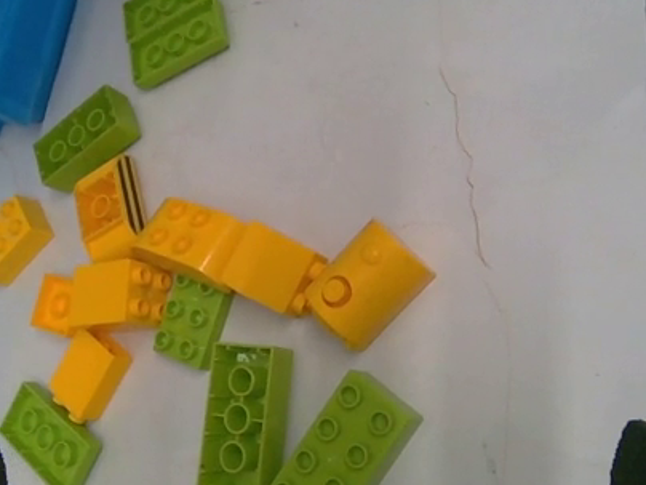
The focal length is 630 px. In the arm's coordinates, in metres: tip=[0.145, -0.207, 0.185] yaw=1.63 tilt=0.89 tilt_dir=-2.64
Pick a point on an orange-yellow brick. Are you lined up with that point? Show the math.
Orange-yellow brick: at (189, 239)
Where the gripper would land if lowered straight down: (518, 440)
Error right in the image ≈ -0.133 m
Error up in the image ≈ 0.091 m
Image right, in the arm's axes = (cos(yaw), sin(yaw)) = (cos(1.63), sin(1.63)) = (-0.059, 0.998)
Image up, in the arm's axes = (-sin(yaw), cos(yaw)) = (-0.998, -0.059)
Move = error right * image right + error up * image up = -0.133 * (-0.059, 0.998) + 0.091 * (-0.998, -0.059) = (-0.083, -0.138) m
New position = tip + move = (0.145, -0.207) + (-0.083, -0.138) = (0.062, -0.345) m
Length of the move = sqrt((-0.083)^2 + (-0.138)^2) = 0.161 m
Lined up (within 0.02 m)? 0.161 >= 0.02, so no
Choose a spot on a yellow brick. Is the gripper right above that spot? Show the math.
Yellow brick: at (11, 237)
Where the gripper would land if lowered straight down: (518, 440)
Error right in the image ≈ -0.276 m
Error up in the image ≈ 0.117 m
Image right, in the arm's axes = (cos(yaw), sin(yaw)) = (cos(1.63), sin(1.63)) = (-0.059, 0.998)
Image up, in the arm's axes = (-sin(yaw), cos(yaw)) = (-0.998, -0.059)
Move = error right * image right + error up * image up = -0.276 * (-0.059, 0.998) + 0.117 * (-0.998, -0.059) = (-0.100, -0.282) m
New position = tip + move = (0.145, -0.207) + (-0.100, -0.282) = (0.045, -0.489) m
Length of the move = sqrt((-0.100)^2 + (-0.282)^2) = 0.299 m
Lined up (within 0.02 m)? 0.299 >= 0.02, so no
